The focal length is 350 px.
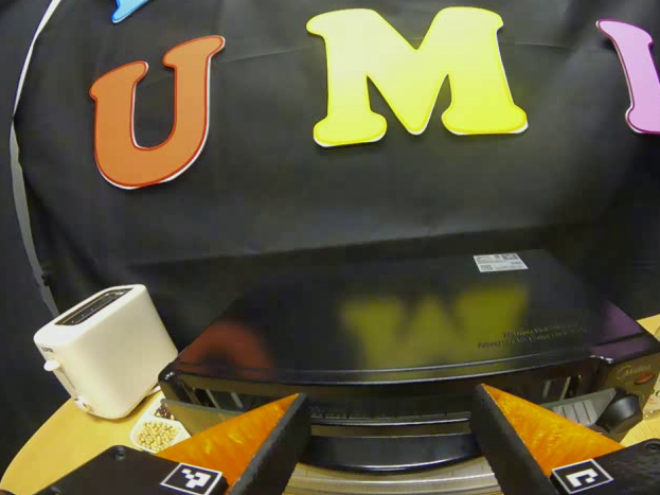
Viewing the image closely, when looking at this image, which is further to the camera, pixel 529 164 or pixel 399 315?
pixel 529 164

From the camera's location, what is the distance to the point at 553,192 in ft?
1.372

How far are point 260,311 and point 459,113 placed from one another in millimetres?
397

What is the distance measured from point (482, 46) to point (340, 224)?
38.8cm

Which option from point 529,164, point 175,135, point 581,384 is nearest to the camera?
point 581,384

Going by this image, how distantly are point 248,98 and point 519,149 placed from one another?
41.6cm

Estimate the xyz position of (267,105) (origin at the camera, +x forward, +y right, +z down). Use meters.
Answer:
(0.463, -0.102, -0.239)

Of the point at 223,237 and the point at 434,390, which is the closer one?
the point at 434,390

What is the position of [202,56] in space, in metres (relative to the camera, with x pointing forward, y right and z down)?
(0.460, -0.233, -0.361)

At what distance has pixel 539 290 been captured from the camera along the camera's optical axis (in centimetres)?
20.5

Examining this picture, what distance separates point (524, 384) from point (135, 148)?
0.625m

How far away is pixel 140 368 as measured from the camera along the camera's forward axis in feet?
1.316

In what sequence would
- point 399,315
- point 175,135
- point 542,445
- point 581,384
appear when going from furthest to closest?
point 175,135 > point 399,315 > point 581,384 > point 542,445

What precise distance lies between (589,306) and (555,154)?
0.357 metres

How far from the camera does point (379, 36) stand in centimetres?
42.2

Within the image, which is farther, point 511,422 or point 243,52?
point 243,52

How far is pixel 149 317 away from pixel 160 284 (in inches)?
3.20

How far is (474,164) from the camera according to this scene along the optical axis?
43.4cm

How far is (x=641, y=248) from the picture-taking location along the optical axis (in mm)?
406

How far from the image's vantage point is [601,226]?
414 mm

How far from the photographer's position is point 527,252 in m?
0.288

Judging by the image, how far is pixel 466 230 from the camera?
0.452 meters

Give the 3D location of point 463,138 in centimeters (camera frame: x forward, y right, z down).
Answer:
(43.0, 18.3, -17.9)
